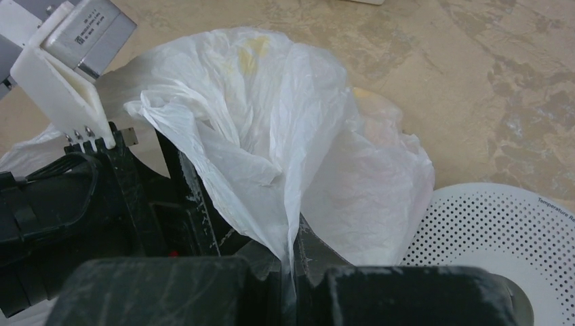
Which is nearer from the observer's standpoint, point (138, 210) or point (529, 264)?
point (138, 210)

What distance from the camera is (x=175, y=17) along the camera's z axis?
407 mm

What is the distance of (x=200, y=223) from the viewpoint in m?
0.15

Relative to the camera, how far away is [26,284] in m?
0.12

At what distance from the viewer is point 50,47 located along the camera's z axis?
0.13 metres

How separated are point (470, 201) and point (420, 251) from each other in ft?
0.20

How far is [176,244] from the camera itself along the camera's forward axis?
0.533 feet

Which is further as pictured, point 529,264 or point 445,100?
point 445,100

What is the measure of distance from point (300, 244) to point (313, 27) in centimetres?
34.4

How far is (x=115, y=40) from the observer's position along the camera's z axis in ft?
0.49

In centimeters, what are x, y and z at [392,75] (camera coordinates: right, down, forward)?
(11.7, -10.8, 34.5)

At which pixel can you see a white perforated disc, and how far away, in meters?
(501, 238), 0.232 meters

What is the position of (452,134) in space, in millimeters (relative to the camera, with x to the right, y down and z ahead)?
(174, -35, 320)

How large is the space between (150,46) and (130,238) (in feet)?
1.11

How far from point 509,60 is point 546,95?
0.05 m

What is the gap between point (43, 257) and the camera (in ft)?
0.42

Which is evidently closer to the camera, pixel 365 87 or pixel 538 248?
pixel 538 248

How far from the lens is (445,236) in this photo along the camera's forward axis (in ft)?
0.79
